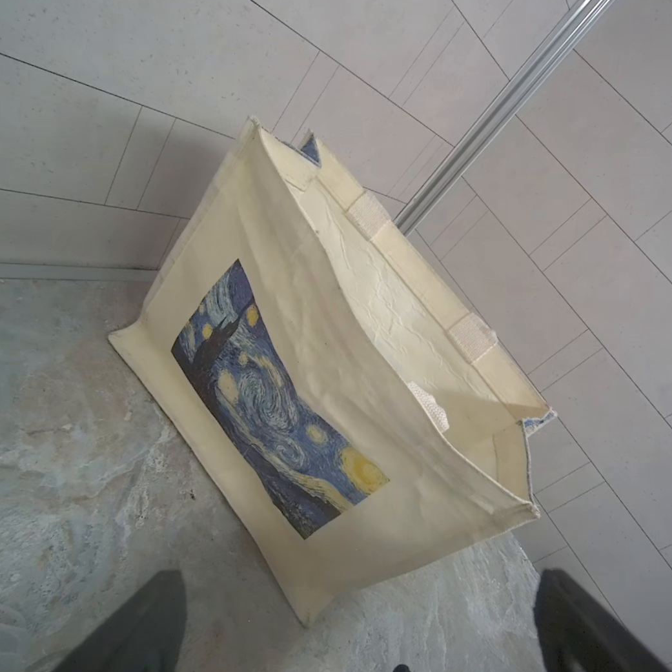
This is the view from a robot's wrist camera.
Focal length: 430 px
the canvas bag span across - 300 mm
